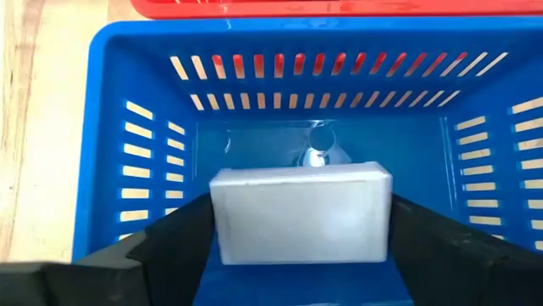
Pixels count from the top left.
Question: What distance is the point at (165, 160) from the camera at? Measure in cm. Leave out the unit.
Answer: 10.6

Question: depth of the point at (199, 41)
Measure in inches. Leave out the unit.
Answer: 3.2

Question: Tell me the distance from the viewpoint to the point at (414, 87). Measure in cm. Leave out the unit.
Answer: 11.1

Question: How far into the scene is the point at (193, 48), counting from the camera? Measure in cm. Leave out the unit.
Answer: 8.4

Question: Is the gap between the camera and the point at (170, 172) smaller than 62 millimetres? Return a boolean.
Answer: false

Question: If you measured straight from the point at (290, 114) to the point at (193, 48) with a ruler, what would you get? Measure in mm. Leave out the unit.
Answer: 56

